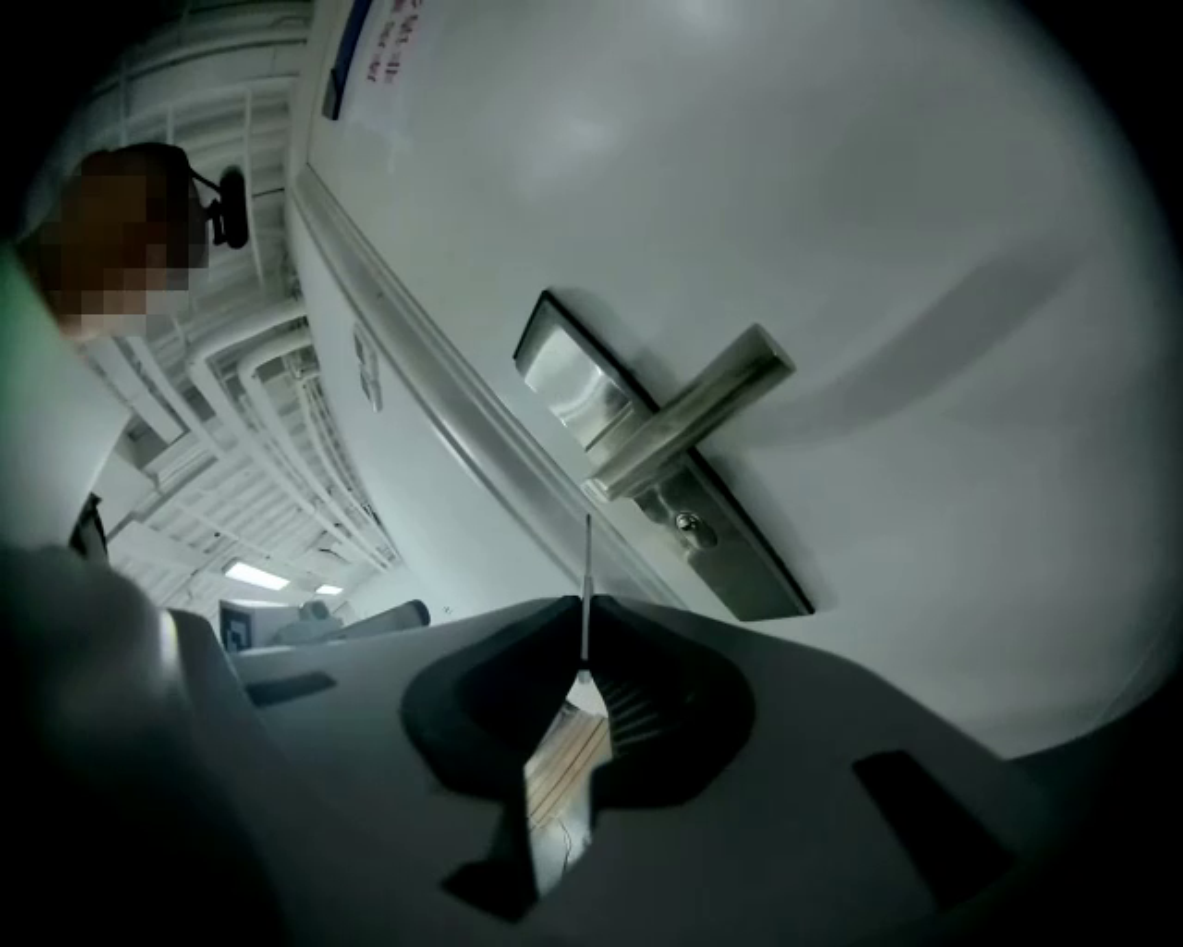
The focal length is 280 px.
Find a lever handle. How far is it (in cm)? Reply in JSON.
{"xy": [707, 407], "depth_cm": 9.7}
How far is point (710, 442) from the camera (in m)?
0.17
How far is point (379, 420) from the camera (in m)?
0.65
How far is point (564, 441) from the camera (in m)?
0.25
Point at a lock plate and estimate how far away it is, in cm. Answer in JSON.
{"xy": [747, 570], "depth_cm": 19.6}
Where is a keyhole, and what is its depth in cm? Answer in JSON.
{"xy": [692, 526], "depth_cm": 20.5}
